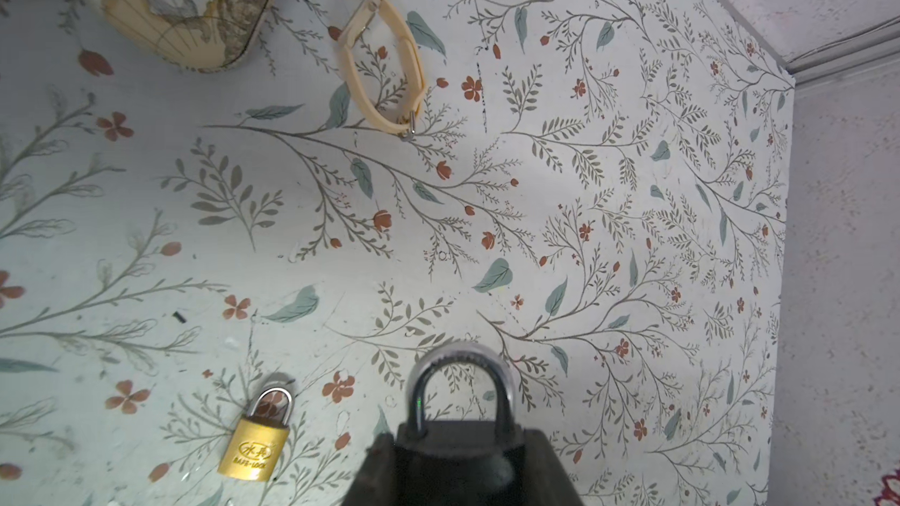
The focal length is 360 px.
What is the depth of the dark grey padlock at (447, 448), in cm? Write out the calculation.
Real span ≈ 3.0 cm
Opposite edges: (396, 448), (523, 448)
Span in pixels = 523 - 396 = 127 px
Distance = focal length × real span / span in pixels = 360 × 3.0 / 127 = 8.5 cm
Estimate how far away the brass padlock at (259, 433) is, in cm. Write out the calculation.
Real span ≈ 2.4 cm
Opposite edges: (237, 423), (283, 444)
Span in pixels = √((283 - 237)² + (444 - 423)²) = 51 px
Distance = focal length × real span / span in pixels = 360 × 2.4 / 51 = 16.9 cm
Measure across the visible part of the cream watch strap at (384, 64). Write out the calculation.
Real span ≈ 4.7 cm
Opposite edges: (343, 75), (419, 56)
Span in pixels = √((419 - 343)² + (75 - 56)²) = 78 px
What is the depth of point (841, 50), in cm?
49.3
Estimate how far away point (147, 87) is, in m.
0.170
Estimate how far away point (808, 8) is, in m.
0.464
